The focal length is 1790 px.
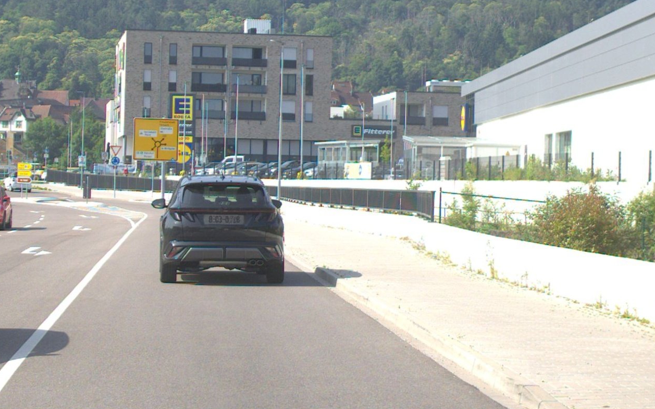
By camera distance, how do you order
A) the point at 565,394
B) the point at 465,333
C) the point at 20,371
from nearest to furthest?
1. the point at 565,394
2. the point at 20,371
3. the point at 465,333

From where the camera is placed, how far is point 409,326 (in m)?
18.9

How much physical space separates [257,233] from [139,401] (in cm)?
1386

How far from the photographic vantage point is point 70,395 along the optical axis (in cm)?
1229

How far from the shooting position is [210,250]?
25.7m

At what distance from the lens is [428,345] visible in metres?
16.8

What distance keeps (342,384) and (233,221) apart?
12.5 m

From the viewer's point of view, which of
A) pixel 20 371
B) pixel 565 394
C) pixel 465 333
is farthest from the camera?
pixel 465 333

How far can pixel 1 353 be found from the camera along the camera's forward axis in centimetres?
1547

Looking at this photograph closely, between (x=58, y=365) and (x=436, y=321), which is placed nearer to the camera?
(x=58, y=365)

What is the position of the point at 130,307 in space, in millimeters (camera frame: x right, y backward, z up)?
(-2356, -21253, -1216)

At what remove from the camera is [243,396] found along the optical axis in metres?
12.5

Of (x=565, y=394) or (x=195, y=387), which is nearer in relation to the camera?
(x=565, y=394)

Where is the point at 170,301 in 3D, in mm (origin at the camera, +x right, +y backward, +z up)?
(-1969, -22271, -1206)

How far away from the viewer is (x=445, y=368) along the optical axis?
14.7 m

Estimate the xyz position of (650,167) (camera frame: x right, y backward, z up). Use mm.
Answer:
(12380, -68891, 1416)

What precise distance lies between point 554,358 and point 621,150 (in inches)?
2412

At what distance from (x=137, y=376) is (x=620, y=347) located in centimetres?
433

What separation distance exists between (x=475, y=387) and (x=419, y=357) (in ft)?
7.54

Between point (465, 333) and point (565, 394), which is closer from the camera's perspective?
point (565, 394)

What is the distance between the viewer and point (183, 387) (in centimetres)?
1312

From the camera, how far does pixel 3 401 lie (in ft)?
39.5

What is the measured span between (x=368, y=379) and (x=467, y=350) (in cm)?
211
